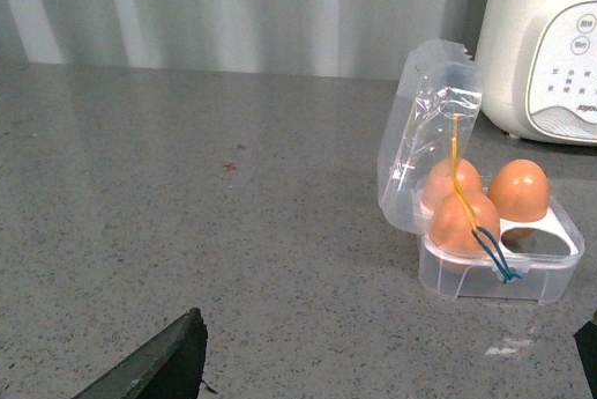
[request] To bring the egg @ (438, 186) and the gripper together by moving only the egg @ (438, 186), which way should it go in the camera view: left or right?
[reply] left
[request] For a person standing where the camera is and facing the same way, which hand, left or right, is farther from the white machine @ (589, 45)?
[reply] left
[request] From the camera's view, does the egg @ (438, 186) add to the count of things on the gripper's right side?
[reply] yes
